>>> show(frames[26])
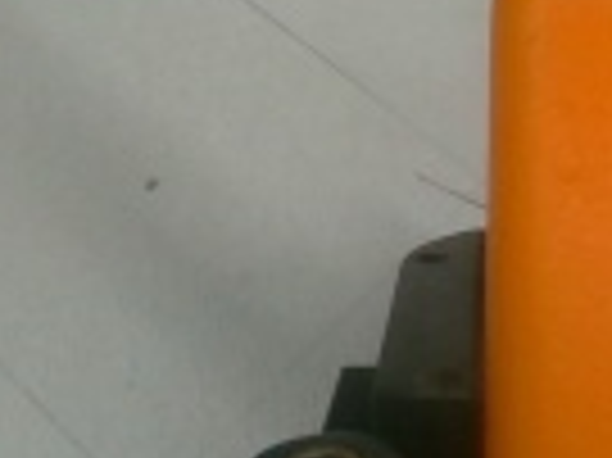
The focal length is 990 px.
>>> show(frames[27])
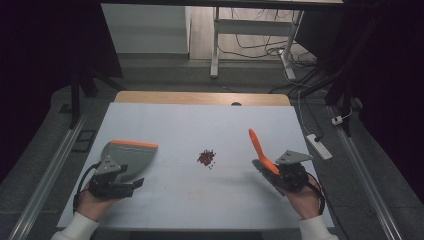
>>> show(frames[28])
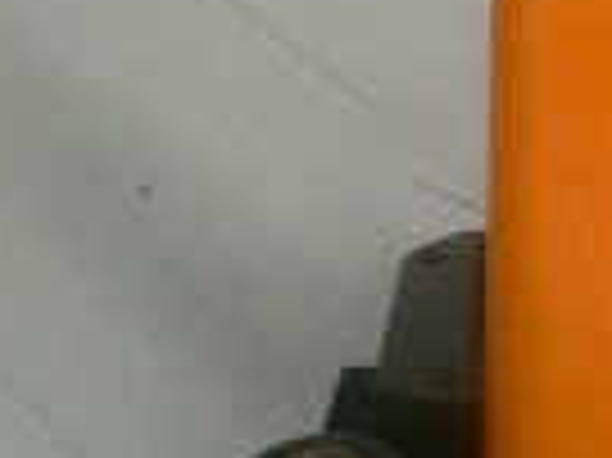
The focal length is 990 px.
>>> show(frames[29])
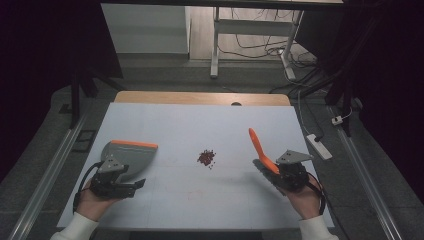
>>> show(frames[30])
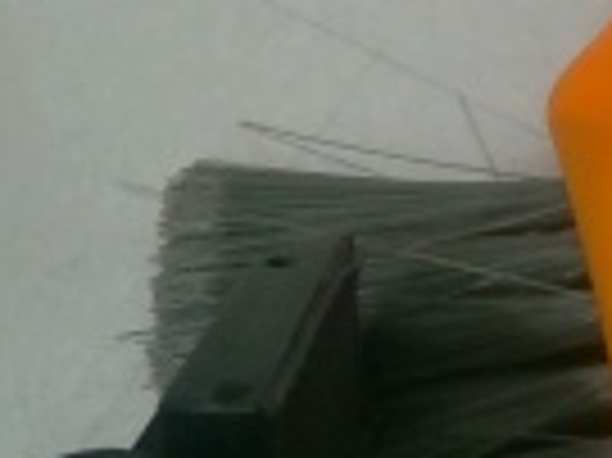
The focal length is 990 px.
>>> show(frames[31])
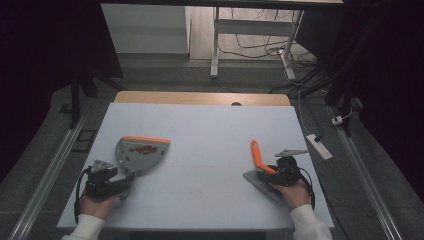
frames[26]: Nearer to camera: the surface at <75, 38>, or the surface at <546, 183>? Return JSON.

{"estimate": "surface at <546, 183>"}

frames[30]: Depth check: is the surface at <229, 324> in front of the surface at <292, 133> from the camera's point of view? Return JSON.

{"estimate": true}

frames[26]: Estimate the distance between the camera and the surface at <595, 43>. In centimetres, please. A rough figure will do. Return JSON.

{"estimate_cm": 9}

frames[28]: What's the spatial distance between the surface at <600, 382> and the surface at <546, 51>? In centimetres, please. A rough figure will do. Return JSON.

{"estimate_cm": 3}

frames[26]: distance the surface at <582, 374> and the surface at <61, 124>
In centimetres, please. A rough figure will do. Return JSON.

{"estimate_cm": 17}

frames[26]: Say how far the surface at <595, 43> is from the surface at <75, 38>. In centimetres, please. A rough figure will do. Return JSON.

{"estimate_cm": 17}

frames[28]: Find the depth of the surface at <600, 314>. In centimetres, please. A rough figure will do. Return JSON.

{"estimate_cm": 8}

